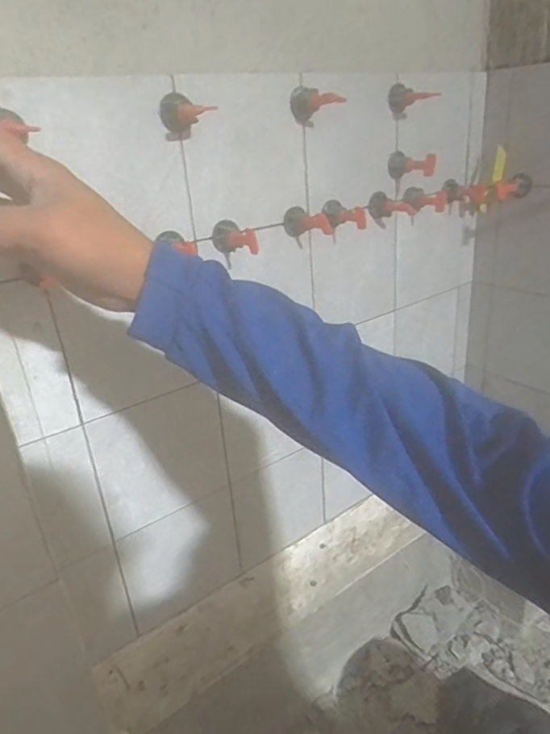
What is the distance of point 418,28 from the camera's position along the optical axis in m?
0.63

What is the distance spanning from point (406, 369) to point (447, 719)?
640 mm

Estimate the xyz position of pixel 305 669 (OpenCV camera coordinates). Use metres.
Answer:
(0.052, 0.525, 0.898)

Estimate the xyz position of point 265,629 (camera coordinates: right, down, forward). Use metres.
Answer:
(-0.014, 0.389, 0.767)

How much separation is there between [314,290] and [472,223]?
325 millimetres

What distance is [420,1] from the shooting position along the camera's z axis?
0.62 m

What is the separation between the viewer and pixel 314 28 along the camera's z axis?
0.55 m

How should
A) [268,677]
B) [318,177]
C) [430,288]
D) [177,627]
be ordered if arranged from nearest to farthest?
[318,177]
[177,627]
[430,288]
[268,677]

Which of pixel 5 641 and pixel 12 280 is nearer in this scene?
pixel 5 641

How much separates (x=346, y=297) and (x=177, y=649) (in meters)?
0.51

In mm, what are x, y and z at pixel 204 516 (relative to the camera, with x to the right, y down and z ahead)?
(-86, 183, 634)

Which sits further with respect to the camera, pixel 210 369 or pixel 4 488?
pixel 210 369

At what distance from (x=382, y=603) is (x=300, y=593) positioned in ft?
0.94

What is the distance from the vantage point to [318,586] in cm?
81.3

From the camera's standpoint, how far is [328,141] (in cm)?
58.8

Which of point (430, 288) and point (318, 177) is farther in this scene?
point (430, 288)

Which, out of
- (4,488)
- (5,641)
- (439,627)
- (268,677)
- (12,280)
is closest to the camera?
(4,488)

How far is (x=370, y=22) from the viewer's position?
22.81 inches

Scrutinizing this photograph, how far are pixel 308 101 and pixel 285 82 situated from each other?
0.03 meters

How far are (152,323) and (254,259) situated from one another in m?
0.27

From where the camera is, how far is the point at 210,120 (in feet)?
1.62

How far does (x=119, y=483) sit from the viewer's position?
1.811 feet

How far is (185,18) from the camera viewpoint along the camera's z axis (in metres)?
0.48
